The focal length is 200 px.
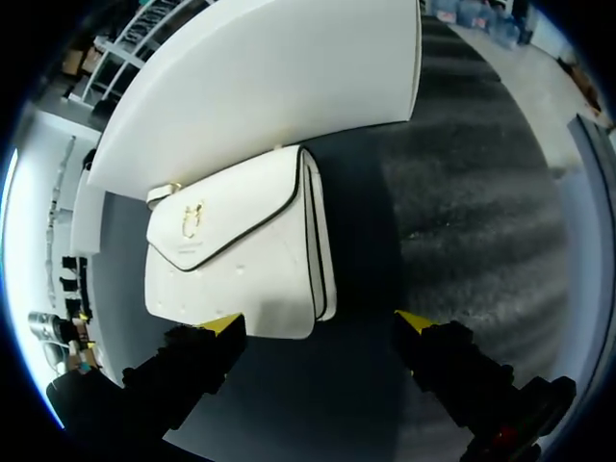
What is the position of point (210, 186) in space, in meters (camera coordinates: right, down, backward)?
(-0.088, -0.043, -0.147)

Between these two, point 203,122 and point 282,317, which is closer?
point 282,317

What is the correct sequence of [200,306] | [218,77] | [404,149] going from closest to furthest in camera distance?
[218,77] → [200,306] → [404,149]

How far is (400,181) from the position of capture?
0.517 feet

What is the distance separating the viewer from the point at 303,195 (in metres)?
0.12

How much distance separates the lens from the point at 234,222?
0.13 m

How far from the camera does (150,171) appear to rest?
0.18m

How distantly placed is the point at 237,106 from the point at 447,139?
0.19 m

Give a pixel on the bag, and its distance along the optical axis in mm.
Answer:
[236,245], 129 mm

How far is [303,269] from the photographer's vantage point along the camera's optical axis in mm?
112

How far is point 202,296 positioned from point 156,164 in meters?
0.17

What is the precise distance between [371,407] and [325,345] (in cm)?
8.3

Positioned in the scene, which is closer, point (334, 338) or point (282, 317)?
point (282, 317)

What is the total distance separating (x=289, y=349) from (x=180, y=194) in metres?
0.18

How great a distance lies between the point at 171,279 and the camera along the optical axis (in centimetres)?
14.9

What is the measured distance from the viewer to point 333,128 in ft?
0.58

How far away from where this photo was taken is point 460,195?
140 millimetres

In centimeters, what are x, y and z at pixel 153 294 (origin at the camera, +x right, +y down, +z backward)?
(-17.2, 5.8, -15.7)
